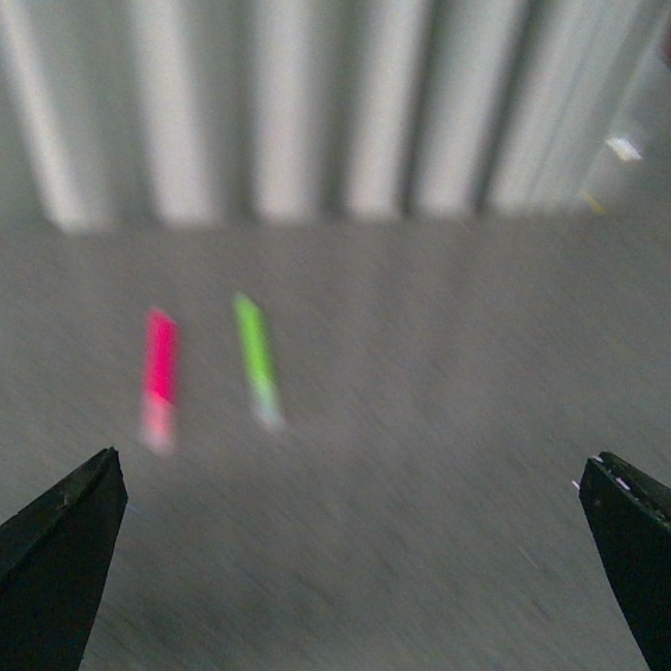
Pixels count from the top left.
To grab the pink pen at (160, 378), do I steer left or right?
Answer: Left.
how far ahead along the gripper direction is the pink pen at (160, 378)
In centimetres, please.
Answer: 28.3 cm.
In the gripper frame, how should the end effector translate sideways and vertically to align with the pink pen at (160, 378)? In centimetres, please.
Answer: 11.6 cm left, 17.0 cm down.
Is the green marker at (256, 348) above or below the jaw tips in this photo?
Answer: Above.
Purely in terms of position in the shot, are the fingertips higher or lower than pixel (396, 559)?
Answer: Higher.
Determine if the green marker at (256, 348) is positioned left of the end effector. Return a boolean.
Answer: True
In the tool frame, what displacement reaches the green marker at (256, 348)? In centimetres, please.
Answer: 4.4 cm left, 16.6 cm down, 32.1 cm forward.
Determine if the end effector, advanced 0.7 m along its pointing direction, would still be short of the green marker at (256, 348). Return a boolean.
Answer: False
